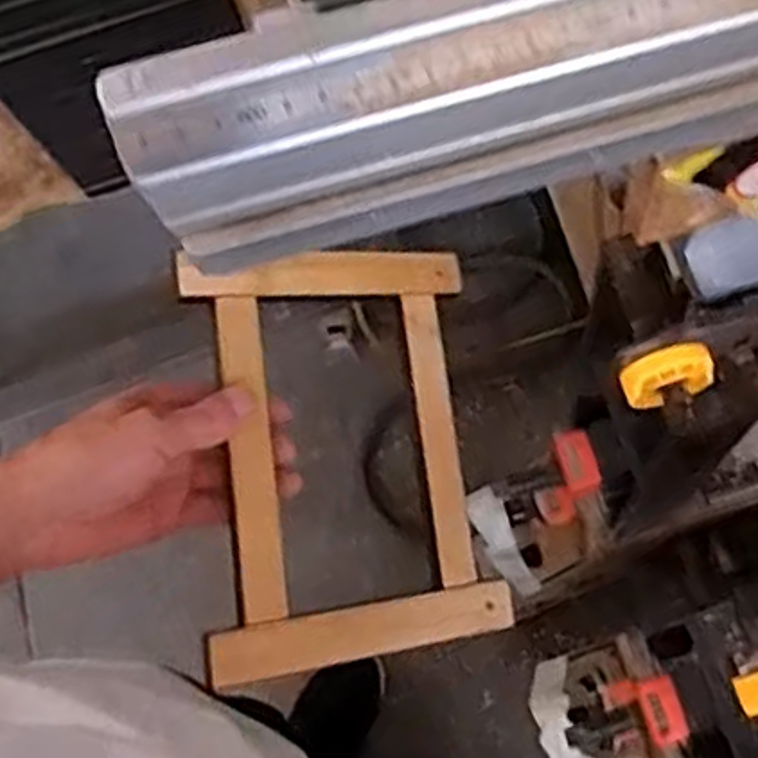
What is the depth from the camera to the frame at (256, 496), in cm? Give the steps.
Edge pixels: (342, 250), (342, 664)
Actual size parallel to the image plane ≈ 24.4 cm
Apparent size = 664 − 250 = 414 px
Focal length ≈ 1010 px
Distance from the camera = focal length × actual size / apparent size = 1010 × 24.4 / 414 = 59.5 cm
